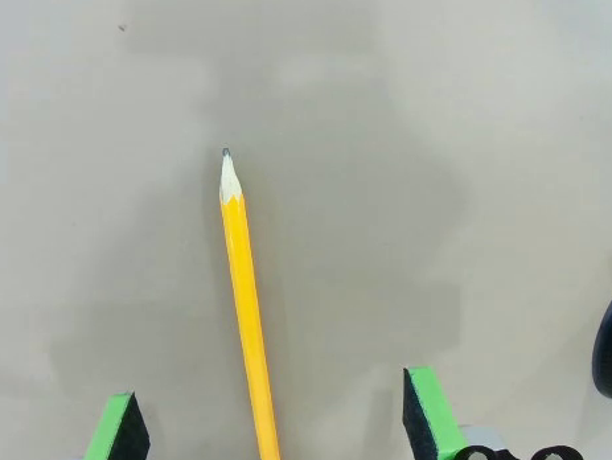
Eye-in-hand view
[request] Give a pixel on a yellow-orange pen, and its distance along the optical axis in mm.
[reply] (251, 340), 163 mm
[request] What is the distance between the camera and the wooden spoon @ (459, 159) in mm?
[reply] No wooden spoon in this image.
